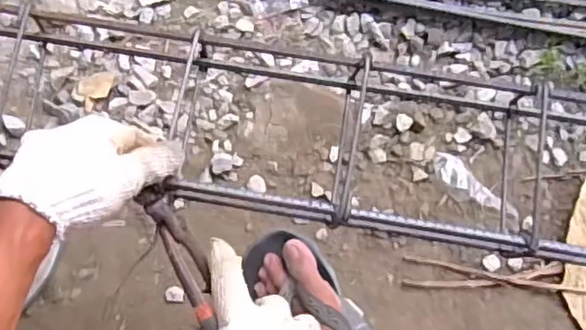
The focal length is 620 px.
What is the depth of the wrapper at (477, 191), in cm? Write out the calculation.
Edges: (434, 156), (517, 229)
Actual size ≈ 13.5 cm
Apparent size = √((517 − 434)² + (229 − 156)²) = 111 px
Distance from the camera = focal length × actual size ÷ apparent size = 620 × 13.5 ÷ 111 = 75.4 cm
